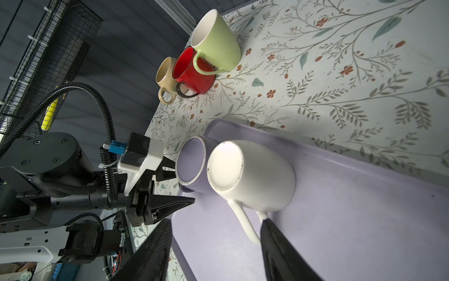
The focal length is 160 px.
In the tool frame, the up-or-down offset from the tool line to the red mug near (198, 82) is 0.02 m up.
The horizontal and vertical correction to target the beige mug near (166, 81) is 0.14 m left and 0.02 m up.
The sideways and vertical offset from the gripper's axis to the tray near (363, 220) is 0.15 m right and 0.05 m down.
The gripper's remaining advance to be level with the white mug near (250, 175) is 0.06 m.
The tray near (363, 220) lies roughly 0.16 m from the fingertips.
